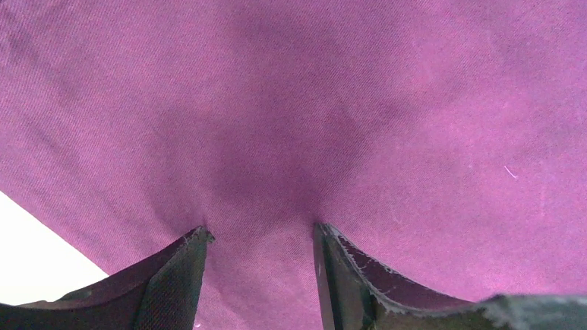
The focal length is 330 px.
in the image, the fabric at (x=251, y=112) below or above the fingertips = above
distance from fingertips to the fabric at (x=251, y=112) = 5 cm
